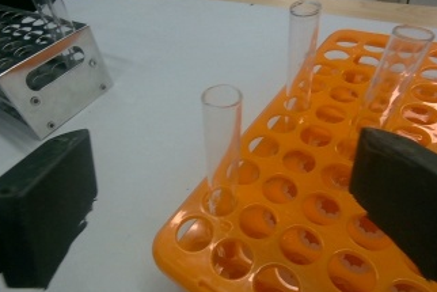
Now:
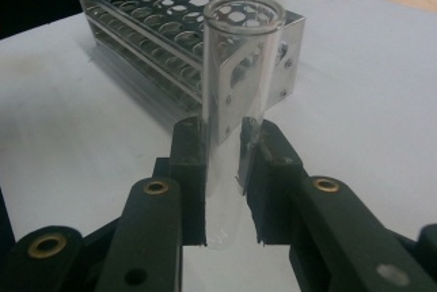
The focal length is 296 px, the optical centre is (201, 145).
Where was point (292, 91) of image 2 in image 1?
[112, 84]
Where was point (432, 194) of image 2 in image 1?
[196, 133]
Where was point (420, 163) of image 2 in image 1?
[194, 113]
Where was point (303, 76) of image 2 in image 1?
[124, 71]
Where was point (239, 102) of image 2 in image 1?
moved
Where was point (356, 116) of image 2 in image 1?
[157, 91]
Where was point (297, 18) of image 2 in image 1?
[82, 25]
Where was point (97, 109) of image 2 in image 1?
out of view
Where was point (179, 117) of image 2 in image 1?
[19, 126]
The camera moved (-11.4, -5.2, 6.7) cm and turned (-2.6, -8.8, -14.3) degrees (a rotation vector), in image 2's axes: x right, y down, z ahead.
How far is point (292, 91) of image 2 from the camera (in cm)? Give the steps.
Match in image 1: (112, 84)
Lens distortion: small
Corrected for the turn = (112, 84) rotated by (2.6, 8.8, 14.3) degrees = (177, 58)
Shift in x = 177 - 292 = -115 px
Pixels from centre = 177 - 201 = -24 px
Depth = (focal length * move right - pixels from centre * move ahead) / shift = (296 * (-11.4) - (-24) * 6.7) / (-115) = (-3374.4 - (-160.8)) / (-115) = -3213.6 / (-115) = 27.9 cm
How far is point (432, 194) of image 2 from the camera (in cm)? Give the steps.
Match in image 1: (196, 133)
Lens distortion: small
Corrected for the turn = (196, 133) rotated by (2.6, 8.8, 14.3) degrees = (246, 124)
Shift in x = 246 - 432 = -186 px
Pixels from centre = 246 - 201 = 45 px
Depth = (focal length * move right - pixels from centre * move ahead) / shift = (296 * (-11.4) - 45 * 6.7) / (-186) = (-3374.4 - 301.5) / (-186) = -3675.9 / (-186) = 19.8 cm
